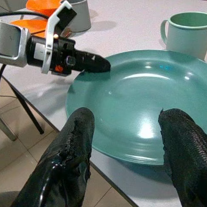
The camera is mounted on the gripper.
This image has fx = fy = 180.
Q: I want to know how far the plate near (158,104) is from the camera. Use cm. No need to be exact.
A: Around 26 centimeters.
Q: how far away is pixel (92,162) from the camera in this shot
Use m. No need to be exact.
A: Depth: 0.22 meters.
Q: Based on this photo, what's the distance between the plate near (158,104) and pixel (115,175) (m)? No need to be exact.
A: About 0.12 meters apart.
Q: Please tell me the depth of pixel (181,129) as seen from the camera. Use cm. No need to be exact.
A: Estimated at 7 centimeters.
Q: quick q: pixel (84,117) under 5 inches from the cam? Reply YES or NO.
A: YES
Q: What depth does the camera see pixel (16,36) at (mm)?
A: I'd estimate 250 millimeters.
